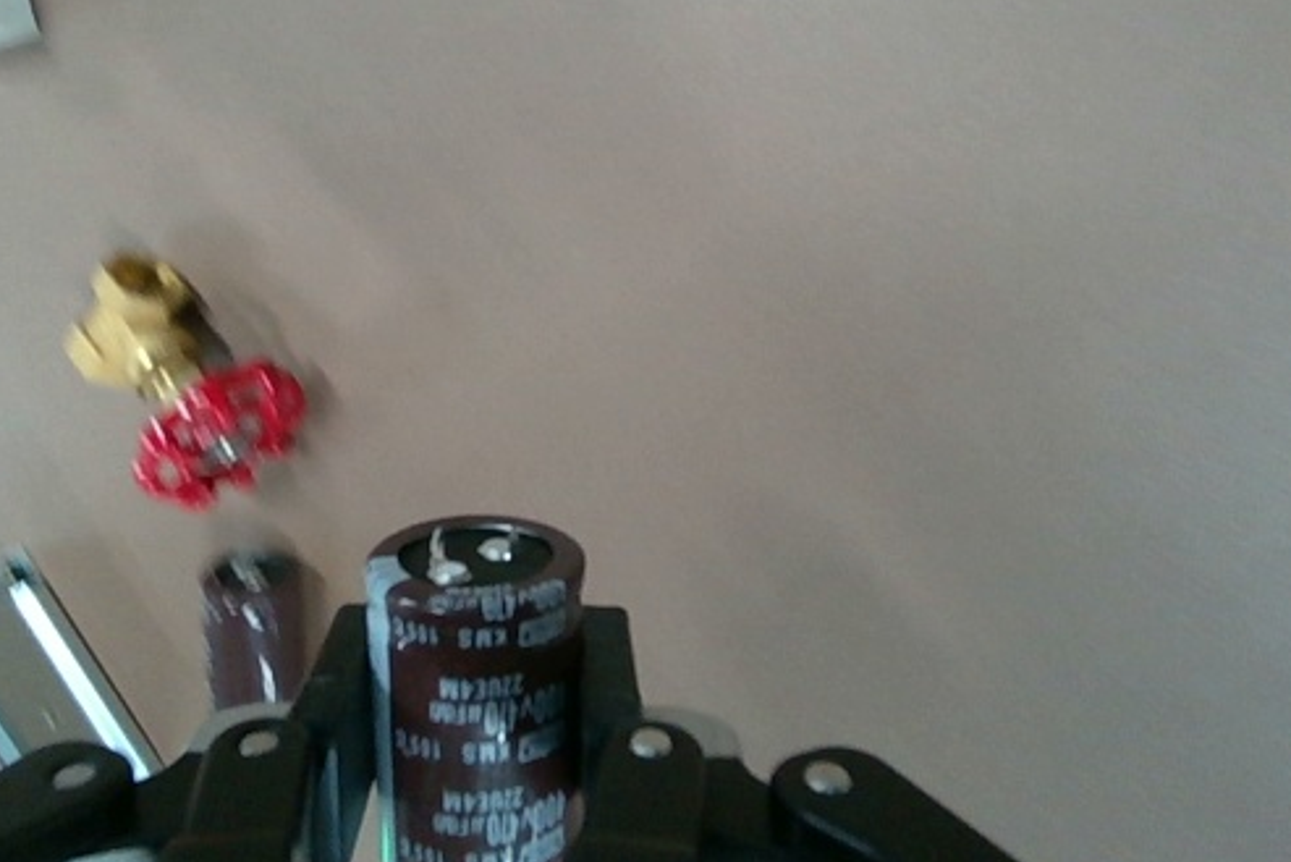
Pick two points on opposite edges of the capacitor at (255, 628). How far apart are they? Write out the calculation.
Actual size ~ 3.0 cm
Opposite edges: (206, 631), (302, 626)
Apparent size = sqrt((302 - 206)**2 + (631 - 626)**2) = 96 px
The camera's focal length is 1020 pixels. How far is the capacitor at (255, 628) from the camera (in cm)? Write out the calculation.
Depth = focal length * actual size / apparent size = 1020 * 3.0 / 96 = 31.9 cm
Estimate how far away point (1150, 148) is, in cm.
22.0
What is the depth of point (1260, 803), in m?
0.247
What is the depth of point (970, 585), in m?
0.257
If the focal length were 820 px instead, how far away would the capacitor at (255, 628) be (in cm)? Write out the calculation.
Depth = focal length * actual size / apparent size = 820 * 3.0 / 96 = 25.6 cm
